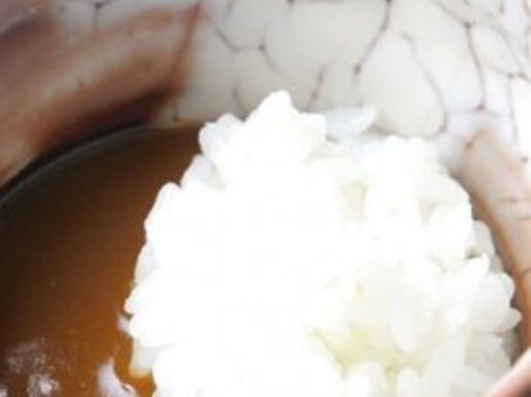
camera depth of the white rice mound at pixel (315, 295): 0.450 meters
